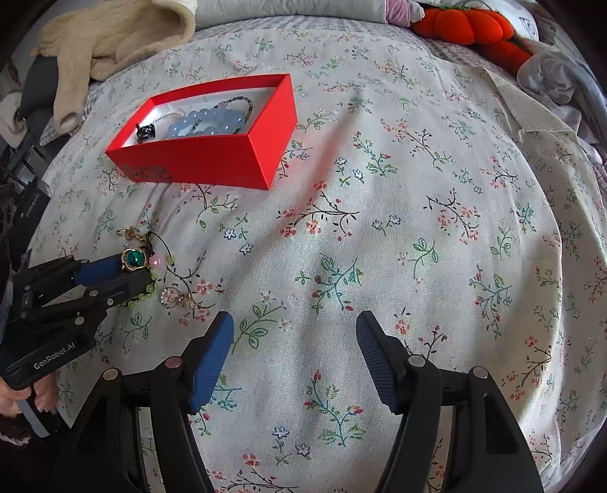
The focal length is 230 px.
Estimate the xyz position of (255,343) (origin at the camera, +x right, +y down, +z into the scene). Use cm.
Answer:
(-2.5, 5.3, 13.4)

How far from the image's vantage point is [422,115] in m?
0.207

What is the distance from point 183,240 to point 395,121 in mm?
241

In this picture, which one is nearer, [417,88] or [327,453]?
[327,453]

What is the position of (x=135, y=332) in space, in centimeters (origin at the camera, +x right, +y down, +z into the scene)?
(-12.0, 5.7, 13.6)

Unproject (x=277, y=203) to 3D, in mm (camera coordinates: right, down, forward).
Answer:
(-15, -41, 176)

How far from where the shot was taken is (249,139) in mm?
130

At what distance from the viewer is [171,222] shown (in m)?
0.175

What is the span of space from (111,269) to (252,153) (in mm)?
147

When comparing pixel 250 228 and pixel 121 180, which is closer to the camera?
pixel 250 228

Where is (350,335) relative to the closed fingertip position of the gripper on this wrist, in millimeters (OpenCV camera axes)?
(32, 12, 7)

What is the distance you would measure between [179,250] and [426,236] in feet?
0.619

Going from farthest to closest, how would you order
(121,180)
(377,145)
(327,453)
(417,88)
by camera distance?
(417,88) → (121,180) → (377,145) → (327,453)

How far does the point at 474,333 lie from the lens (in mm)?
123

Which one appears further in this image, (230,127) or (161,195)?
(161,195)

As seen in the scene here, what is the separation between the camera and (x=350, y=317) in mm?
141

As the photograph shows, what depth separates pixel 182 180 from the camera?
194 millimetres

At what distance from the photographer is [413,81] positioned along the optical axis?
26.1cm

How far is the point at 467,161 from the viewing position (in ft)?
0.585

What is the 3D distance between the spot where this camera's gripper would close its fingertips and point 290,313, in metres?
0.017

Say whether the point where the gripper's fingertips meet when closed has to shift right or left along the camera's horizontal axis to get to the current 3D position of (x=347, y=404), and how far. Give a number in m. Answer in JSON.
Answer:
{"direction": "right", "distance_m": 0.029}

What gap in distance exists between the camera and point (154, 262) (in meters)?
0.158

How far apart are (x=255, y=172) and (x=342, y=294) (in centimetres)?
10.6

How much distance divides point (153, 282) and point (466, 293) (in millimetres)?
234

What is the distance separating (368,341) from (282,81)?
19.3 cm

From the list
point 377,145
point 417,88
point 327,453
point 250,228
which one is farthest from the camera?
point 417,88

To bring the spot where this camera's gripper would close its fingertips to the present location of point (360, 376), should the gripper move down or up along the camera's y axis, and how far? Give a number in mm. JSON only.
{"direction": "down", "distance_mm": 35}
